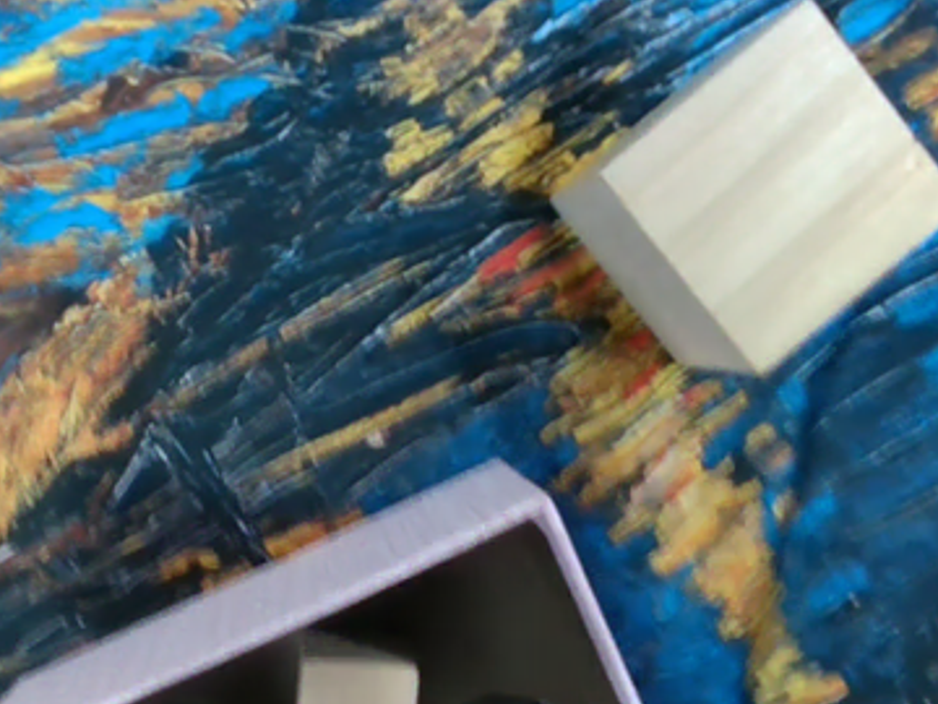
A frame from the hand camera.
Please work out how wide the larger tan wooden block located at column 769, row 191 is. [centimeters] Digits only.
7.4
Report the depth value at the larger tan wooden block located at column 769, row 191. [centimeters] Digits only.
26.7
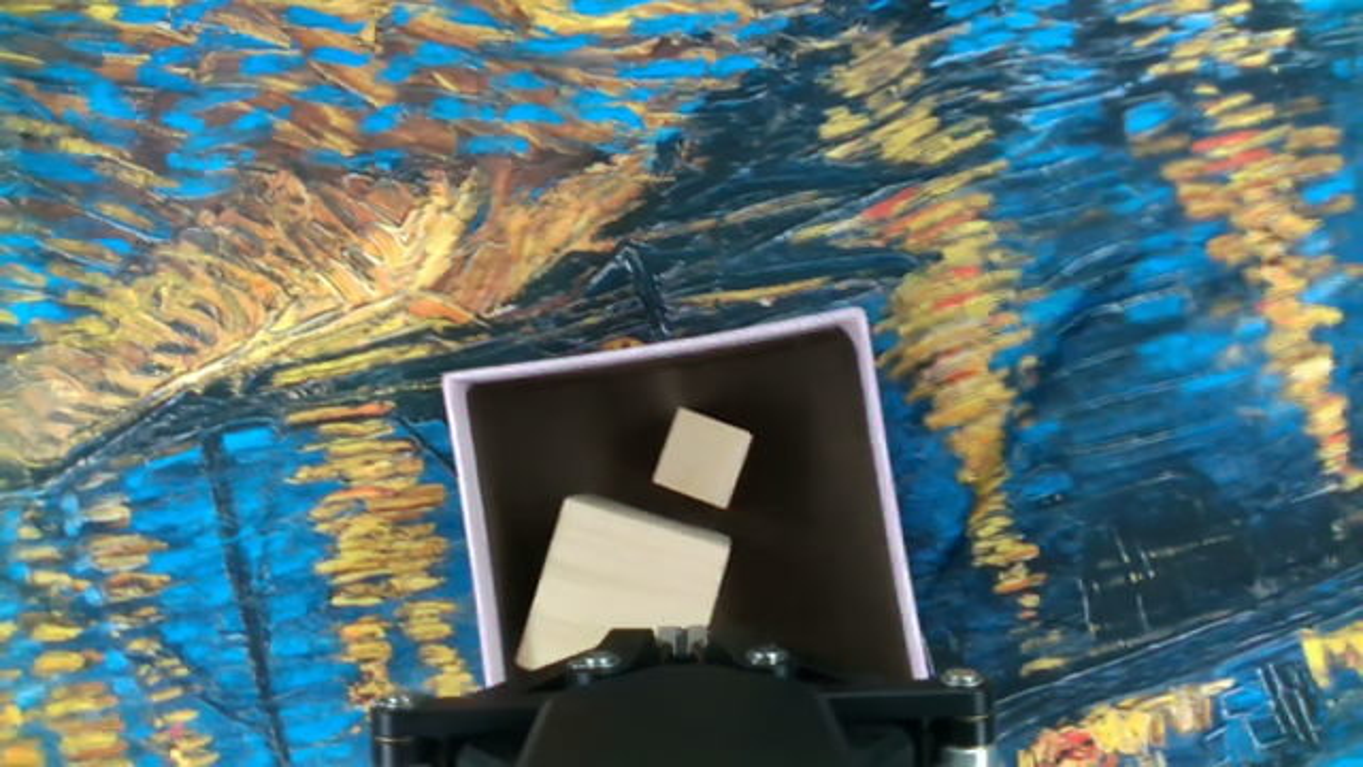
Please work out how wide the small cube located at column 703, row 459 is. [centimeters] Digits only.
3.1
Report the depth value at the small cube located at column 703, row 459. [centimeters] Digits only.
36.7
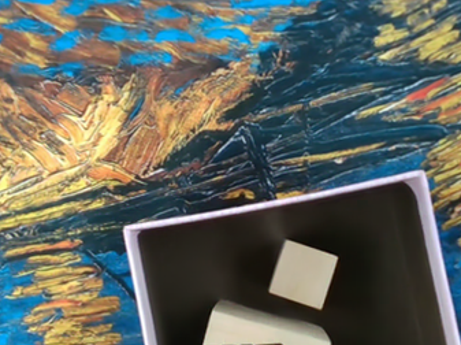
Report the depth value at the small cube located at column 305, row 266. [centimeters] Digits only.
33.4
